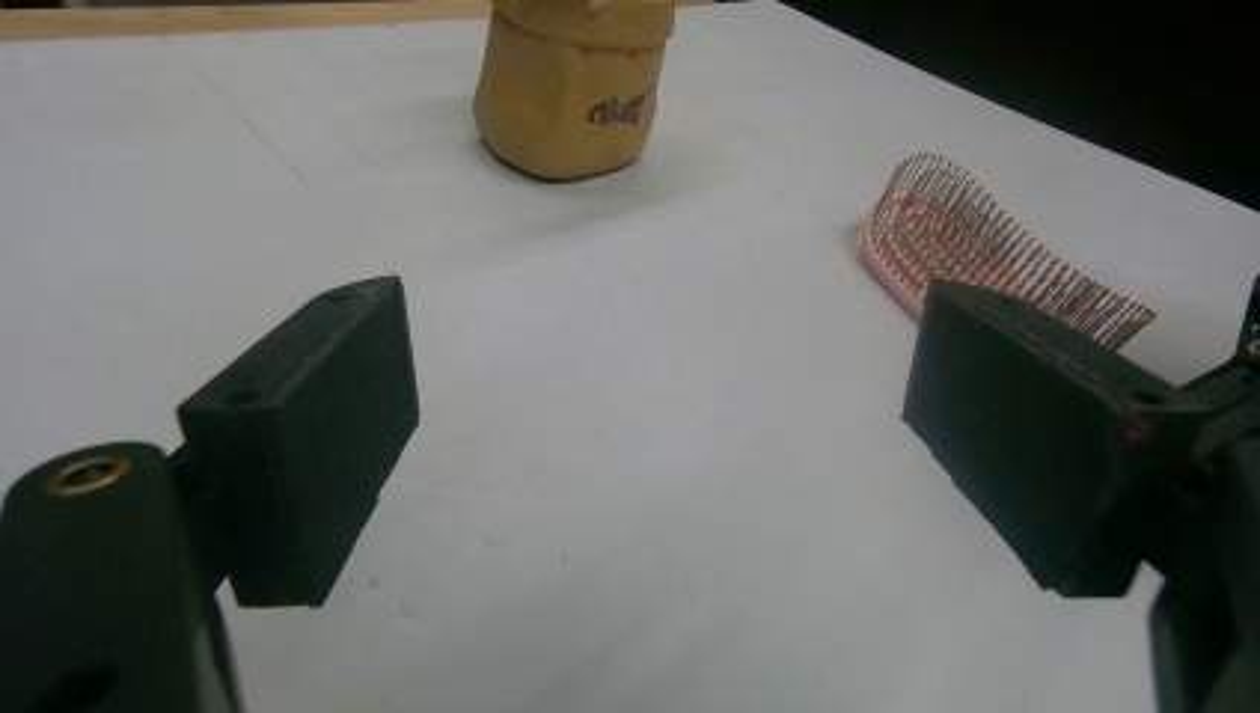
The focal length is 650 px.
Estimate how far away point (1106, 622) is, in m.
0.176
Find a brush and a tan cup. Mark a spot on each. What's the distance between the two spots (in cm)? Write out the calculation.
Brush: pixel (955, 245), depth ≈ 28.8 cm
Tan cup: pixel (575, 90), depth ≈ 26.5 cm
Gap in the image plane ≈ 17.8 cm
Depth gap = 28.8 - 26.5 = 2.3 cm
Distance = √(gap in the image plane² + depth gap²) = √(17.8² + 2.3²) = 17.9 cm
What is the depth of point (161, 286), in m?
0.195
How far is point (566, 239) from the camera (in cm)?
26.0
